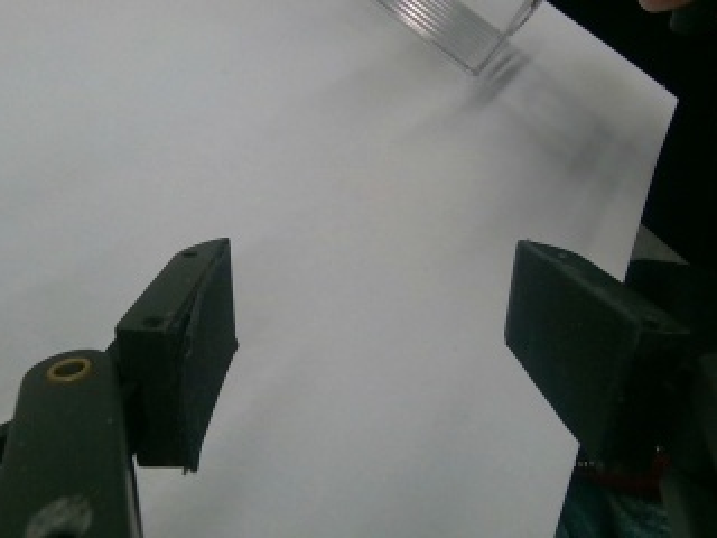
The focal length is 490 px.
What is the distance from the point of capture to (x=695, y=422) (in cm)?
6.9

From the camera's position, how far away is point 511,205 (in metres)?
0.300

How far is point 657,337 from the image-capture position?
0.073 m

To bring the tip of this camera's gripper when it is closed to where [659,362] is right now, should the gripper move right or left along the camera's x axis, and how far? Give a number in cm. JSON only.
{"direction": "right", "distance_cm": 4.2}

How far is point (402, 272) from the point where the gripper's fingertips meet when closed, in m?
0.123

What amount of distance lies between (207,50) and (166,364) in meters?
0.239

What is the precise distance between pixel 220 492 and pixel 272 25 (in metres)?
0.265

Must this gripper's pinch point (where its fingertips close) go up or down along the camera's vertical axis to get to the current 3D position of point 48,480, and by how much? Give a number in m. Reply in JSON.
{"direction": "down", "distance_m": 0.020}

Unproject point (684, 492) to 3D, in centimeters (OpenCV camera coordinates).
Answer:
(4.4, 3.0, 6.9)

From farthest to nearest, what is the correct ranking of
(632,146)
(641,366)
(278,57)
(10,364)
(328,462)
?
1. (632,146)
2. (278,57)
3. (328,462)
4. (10,364)
5. (641,366)

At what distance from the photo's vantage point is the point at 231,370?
172mm

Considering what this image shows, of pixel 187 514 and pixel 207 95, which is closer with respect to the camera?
pixel 187 514

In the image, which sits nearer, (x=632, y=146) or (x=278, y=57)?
(x=278, y=57)

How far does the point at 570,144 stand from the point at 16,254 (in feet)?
1.171

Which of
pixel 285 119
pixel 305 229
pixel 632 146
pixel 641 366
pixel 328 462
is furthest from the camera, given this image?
pixel 632 146

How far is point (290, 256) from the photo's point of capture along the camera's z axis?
21.0 cm

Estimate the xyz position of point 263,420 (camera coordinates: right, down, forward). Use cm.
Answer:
(-3.4, 5.3, 16.8)

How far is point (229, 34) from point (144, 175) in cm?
12.3

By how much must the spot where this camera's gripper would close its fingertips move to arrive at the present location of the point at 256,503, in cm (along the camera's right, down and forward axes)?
(-3.4, 7.3, 4.0)

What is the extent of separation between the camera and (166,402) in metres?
0.069

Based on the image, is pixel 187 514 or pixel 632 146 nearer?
pixel 187 514

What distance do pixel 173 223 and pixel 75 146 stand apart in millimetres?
53

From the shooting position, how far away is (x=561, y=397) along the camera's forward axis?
90 mm

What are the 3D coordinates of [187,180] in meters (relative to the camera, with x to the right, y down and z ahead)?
(-0.075, -0.039, 0.208)

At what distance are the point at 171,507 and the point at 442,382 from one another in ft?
0.381

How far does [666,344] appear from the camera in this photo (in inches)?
2.87

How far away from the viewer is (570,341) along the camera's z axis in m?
0.088
